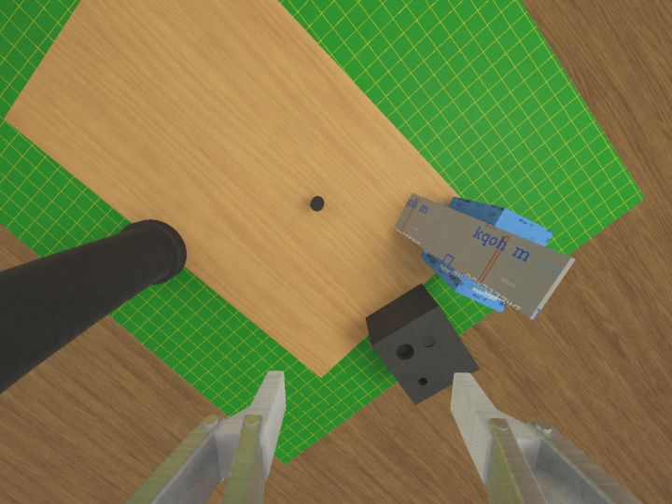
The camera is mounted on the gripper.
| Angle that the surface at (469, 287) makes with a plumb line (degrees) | 90 deg |
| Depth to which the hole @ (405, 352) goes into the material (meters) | 0.017 m |
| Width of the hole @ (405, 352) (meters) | 0.023 m |
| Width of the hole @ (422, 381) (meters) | 0.012 m |
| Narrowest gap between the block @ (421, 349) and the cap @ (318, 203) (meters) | 0.173 m |
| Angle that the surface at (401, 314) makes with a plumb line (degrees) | 0 deg |
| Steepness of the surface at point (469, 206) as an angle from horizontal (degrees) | 90 deg |
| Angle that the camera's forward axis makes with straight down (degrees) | 15 deg |
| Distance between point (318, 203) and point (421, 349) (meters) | 0.228 m |
